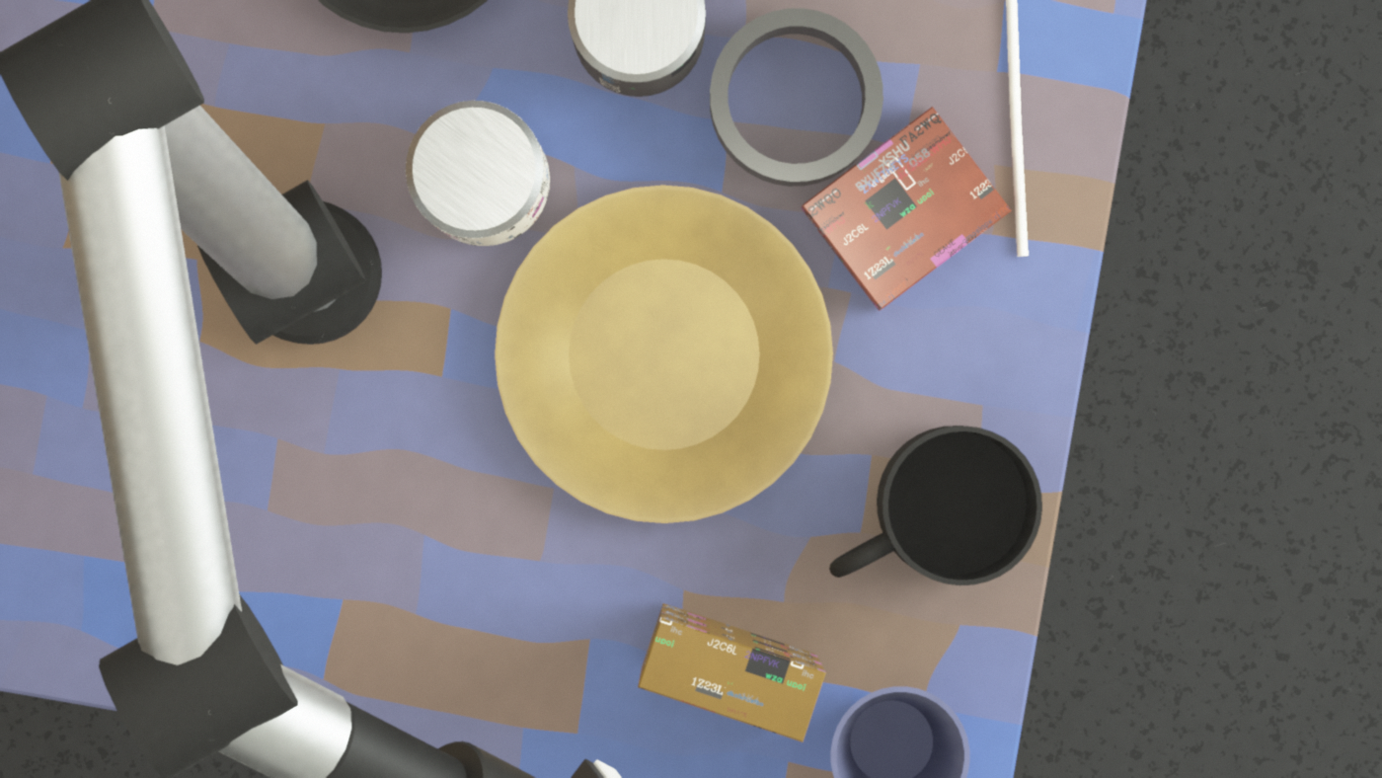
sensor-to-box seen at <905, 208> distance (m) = 2.3
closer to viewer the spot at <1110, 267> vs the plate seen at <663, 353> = plate seen at <663, 353>
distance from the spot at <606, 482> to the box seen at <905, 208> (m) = 0.2
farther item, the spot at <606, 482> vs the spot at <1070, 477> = spot at <1070, 477>
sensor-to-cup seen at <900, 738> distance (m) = 2.4
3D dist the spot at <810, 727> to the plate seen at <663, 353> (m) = 0.2
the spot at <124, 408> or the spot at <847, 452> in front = spot at <124, 408>
